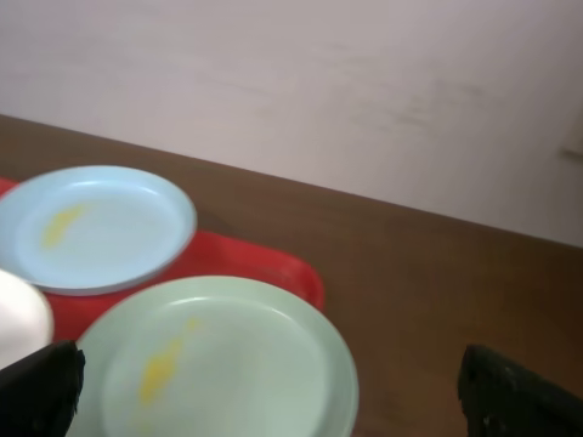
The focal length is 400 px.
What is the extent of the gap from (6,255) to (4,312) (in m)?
0.071

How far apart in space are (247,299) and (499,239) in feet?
1.450

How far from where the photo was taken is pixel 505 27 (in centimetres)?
51.8

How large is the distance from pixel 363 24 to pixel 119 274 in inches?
17.26

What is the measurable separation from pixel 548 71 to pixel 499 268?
0.270 meters

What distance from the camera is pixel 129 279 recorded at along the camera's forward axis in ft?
1.073

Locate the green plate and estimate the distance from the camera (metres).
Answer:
(224, 357), 0.292 metres

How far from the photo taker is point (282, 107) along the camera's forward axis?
1.915 ft

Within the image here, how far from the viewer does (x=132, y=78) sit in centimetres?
58.1

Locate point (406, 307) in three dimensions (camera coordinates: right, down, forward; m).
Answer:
(0.117, 0.091, 0.410)

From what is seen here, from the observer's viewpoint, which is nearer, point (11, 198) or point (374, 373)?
point (374, 373)

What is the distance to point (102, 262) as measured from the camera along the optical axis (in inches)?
13.96

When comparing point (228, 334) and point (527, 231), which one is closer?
point (228, 334)

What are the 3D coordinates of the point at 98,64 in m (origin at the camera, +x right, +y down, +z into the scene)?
(-0.291, -0.233, 0.576)

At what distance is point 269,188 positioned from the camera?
583mm

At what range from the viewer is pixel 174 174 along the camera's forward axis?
561mm

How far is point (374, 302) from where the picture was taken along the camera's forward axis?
40.4cm

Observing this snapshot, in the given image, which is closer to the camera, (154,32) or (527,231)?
(154,32)
